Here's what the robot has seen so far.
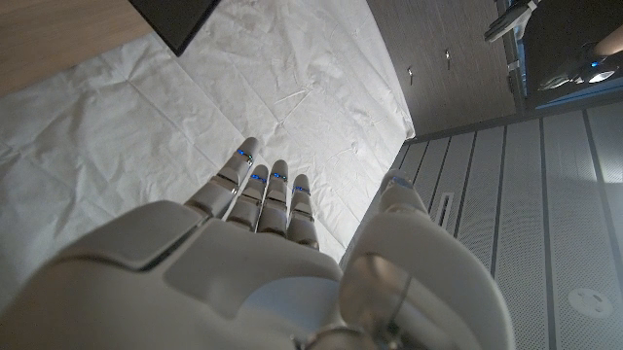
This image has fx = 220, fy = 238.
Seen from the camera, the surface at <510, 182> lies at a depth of 1367 mm.
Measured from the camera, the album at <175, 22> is 129 mm away.
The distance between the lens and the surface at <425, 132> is 2081 mm.
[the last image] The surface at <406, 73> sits 1762 mm from the camera.
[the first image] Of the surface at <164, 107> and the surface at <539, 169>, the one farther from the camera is the surface at <539, 169>.
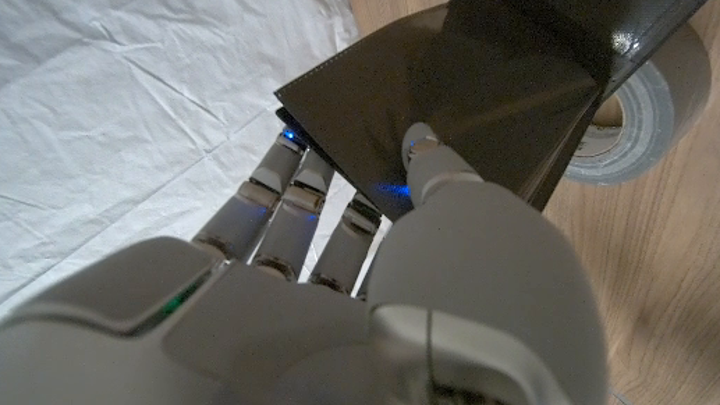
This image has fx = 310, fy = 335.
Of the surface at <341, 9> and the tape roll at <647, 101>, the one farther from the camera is the surface at <341, 9>.
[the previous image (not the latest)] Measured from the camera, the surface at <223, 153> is 555 mm away.
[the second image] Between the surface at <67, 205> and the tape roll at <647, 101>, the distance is 687 mm.
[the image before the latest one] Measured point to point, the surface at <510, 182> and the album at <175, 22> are 1847 mm apart.
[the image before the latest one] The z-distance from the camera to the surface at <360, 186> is 894 mm.
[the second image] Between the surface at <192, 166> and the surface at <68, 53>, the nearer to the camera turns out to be the surface at <68, 53>.
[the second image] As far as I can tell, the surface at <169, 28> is 442 mm from the camera.
